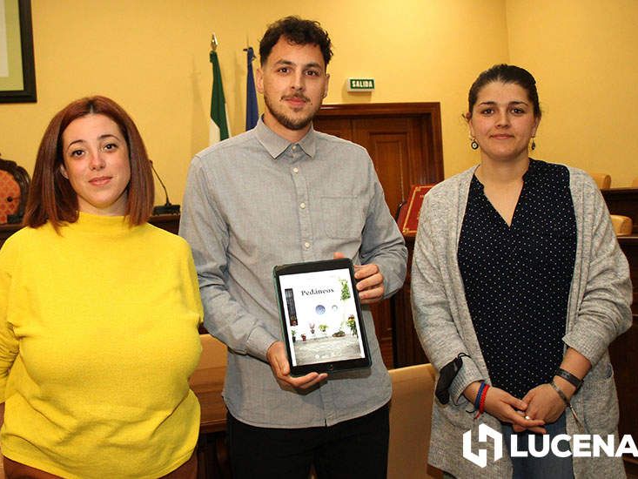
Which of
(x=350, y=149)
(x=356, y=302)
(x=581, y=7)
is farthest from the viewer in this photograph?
(x=581, y=7)

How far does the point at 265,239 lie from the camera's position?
167 centimetres

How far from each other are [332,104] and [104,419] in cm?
603

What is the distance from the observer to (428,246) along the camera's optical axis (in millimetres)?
1837

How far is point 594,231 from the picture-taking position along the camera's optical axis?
1755 mm

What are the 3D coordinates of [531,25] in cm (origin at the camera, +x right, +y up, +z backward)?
(231, 233, -773)

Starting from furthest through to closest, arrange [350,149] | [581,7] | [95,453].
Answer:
1. [581,7]
2. [350,149]
3. [95,453]

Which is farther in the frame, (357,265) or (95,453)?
(357,265)

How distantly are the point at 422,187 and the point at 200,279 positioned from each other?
10.1 ft

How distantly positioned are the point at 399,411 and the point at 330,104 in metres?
5.39

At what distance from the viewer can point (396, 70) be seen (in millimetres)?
7351

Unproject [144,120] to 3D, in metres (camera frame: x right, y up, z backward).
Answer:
(-1.62, 1.10, -6.42)

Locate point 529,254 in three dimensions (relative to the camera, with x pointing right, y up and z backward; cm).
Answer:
(52, -4, -174)

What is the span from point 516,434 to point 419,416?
15.5 inches

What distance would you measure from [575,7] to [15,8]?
5473 mm

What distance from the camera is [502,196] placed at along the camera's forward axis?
72.3 inches

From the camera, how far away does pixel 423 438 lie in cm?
206

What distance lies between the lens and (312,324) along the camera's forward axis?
5.03 ft

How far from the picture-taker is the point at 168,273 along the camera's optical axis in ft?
4.83

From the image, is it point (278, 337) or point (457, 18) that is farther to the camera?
point (457, 18)

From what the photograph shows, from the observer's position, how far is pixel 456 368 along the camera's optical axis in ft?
5.58

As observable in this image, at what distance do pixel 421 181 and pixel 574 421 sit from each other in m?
5.94

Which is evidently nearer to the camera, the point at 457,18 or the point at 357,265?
the point at 357,265
